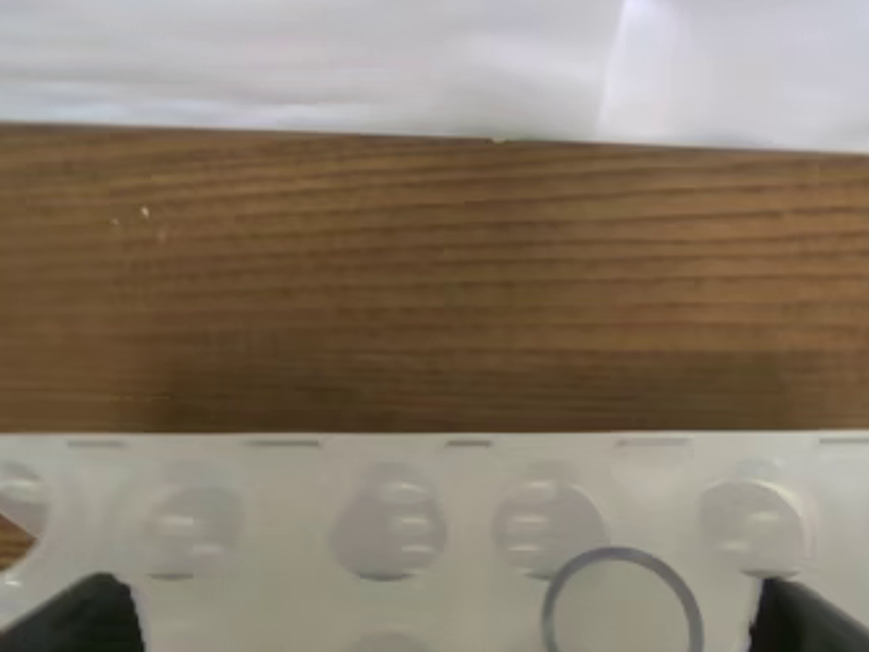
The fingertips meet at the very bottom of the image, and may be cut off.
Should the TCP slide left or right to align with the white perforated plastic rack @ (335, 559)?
left
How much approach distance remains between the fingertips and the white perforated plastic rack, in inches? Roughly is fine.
1 inch
